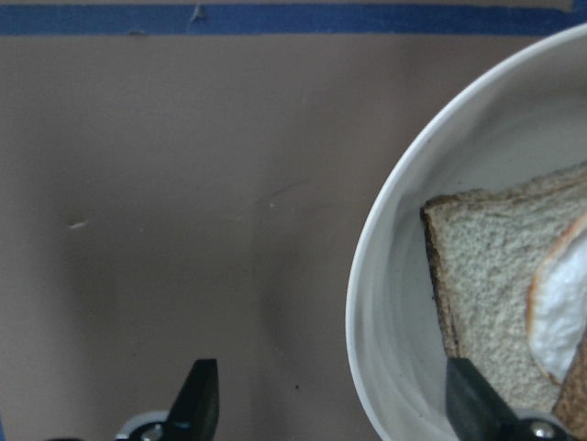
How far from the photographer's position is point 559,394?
0.140 m

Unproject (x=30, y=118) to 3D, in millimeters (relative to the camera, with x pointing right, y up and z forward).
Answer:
(-95, 37, 152)

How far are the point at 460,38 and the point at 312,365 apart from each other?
0.469 ft

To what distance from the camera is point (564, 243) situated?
0.153 m

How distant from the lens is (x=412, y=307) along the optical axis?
17.5cm

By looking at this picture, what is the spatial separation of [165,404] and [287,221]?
99 millimetres

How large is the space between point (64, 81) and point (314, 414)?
0.170 m

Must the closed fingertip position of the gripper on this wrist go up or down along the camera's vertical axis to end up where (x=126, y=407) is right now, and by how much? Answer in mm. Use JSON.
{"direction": "down", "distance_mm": 24}

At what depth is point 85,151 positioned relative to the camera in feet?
0.511

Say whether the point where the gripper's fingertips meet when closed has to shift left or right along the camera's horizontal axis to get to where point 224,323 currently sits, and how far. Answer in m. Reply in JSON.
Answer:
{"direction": "left", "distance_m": 0.042}

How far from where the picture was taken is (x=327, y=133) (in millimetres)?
159

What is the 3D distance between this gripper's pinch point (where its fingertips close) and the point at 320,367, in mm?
27

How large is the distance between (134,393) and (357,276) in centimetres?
11.4

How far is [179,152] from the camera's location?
15.8 centimetres

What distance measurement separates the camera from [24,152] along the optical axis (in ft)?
0.508

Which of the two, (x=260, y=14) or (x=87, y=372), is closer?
(x=260, y=14)

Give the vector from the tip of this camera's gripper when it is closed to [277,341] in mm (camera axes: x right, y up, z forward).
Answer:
(-20, 7, 22)

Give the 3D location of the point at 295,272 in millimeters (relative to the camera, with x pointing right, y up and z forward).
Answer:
(0, -20, 174)

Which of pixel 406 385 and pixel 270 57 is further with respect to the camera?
pixel 406 385

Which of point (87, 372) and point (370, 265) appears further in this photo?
point (87, 372)

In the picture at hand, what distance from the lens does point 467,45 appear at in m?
0.154

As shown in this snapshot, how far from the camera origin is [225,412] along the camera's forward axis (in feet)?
0.624

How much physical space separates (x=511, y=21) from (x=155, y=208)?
148 mm

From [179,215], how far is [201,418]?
75mm

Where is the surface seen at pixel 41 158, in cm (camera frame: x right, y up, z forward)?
(-9.3, 2.3, 15.6)
